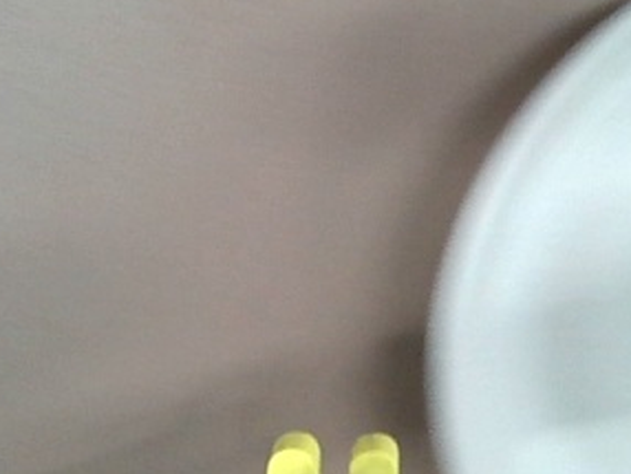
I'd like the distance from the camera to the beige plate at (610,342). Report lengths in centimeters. 21.0 centimeters.
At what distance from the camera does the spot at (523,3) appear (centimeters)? Roughly 19.5 centimeters.
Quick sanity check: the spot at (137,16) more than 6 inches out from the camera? Yep
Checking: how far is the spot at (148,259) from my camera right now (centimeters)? That's 21.3 centimeters.
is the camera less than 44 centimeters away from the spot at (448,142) Yep
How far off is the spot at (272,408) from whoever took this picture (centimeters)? About 22.2 centimeters.
